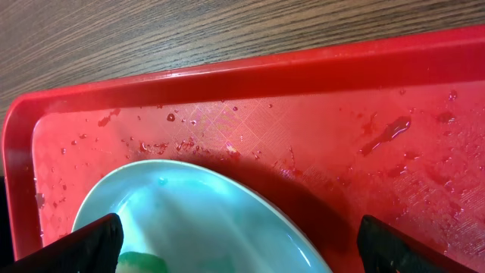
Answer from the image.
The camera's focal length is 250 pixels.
Relative to the jaws and in their own frame, the red tray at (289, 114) is 2 centimetres right, 3 centimetres up and 3 centimetres forward.
Relative to the jaws and in their own frame, the green sponge is 6 centimetres left, 6 centimetres down and 3 centimetres forward.
